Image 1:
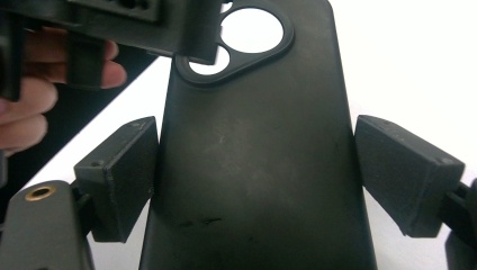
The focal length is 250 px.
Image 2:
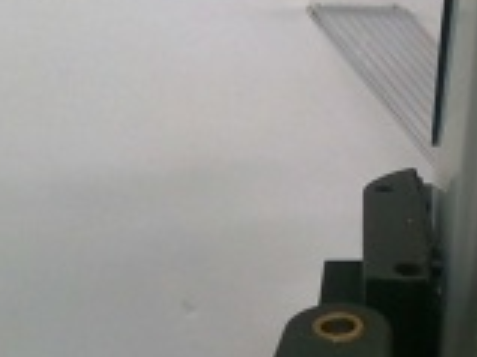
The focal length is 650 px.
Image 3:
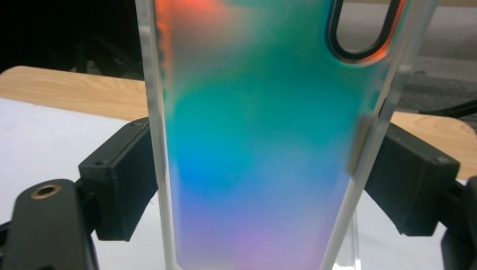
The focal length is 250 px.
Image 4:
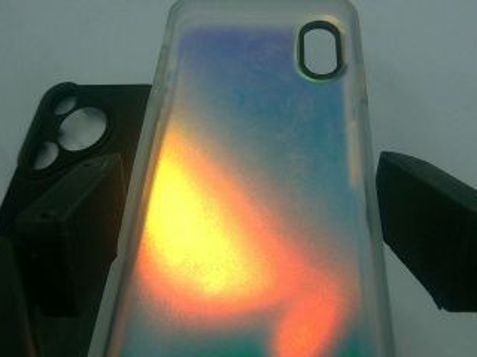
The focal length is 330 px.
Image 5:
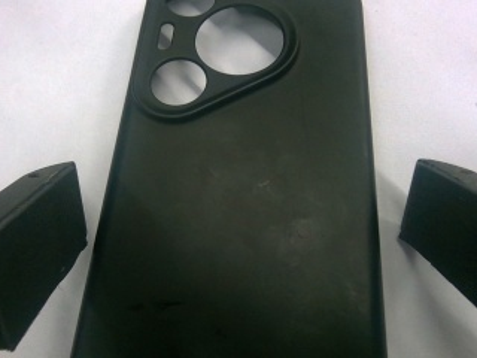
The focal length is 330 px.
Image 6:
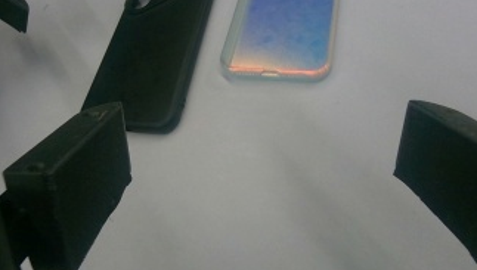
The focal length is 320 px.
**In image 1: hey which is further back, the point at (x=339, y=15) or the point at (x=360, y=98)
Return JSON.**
{"estimate": "point at (x=339, y=15)"}

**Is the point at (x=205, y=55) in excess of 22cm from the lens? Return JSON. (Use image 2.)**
{"estimate": true}

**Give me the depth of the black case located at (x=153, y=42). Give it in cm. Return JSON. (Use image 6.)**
{"estimate_cm": 24.0}

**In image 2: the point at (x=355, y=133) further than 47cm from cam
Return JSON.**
{"estimate": false}

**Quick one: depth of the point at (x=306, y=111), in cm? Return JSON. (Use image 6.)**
{"estimate_cm": 19.5}

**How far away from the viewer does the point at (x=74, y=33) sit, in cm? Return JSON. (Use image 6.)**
{"estimate_cm": 28.8}

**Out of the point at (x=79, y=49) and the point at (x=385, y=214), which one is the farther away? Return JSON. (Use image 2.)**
{"estimate": "point at (x=79, y=49)"}

